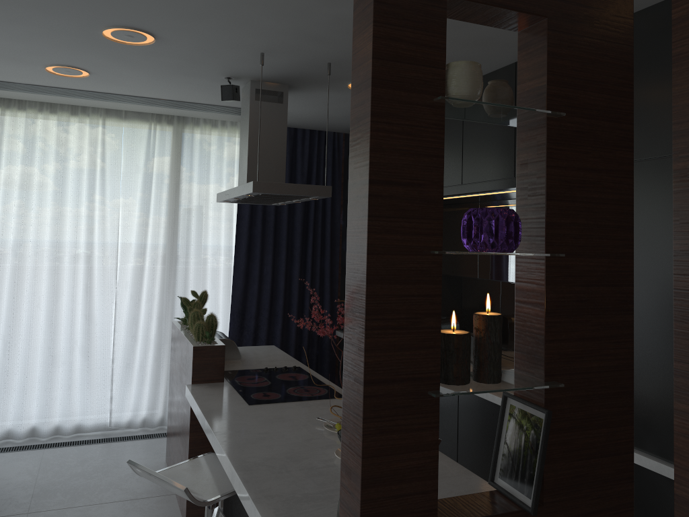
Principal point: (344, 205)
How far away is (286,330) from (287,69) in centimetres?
260

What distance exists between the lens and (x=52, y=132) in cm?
465

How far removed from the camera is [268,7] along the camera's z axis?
100 inches

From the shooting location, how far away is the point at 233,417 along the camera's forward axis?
2.66 meters

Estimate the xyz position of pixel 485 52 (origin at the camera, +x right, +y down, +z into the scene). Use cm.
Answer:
(73, -79, 308)

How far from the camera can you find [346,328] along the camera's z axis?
1.27 meters

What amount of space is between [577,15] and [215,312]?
13.7ft

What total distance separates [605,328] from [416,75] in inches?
30.0

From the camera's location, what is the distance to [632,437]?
144 cm

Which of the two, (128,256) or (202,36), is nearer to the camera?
(202,36)

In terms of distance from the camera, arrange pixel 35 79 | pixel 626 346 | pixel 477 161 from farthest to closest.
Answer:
pixel 35 79 → pixel 477 161 → pixel 626 346

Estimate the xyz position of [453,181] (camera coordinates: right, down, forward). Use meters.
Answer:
(0.68, -0.15, 3.70)

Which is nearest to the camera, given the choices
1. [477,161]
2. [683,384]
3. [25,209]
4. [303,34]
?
[683,384]

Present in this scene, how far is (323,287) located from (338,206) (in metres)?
0.75

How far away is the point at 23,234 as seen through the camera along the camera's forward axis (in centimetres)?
449

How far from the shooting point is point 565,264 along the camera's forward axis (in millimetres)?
1388

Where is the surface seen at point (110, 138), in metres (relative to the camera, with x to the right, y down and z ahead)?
(-1.89, -0.54, 4.78)

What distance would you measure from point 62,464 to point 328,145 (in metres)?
3.22

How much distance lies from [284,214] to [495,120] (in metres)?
3.88

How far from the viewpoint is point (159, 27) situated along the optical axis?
2.84 meters

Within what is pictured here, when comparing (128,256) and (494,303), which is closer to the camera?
(494,303)

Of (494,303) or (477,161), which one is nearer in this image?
(494,303)

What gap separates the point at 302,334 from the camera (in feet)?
17.3
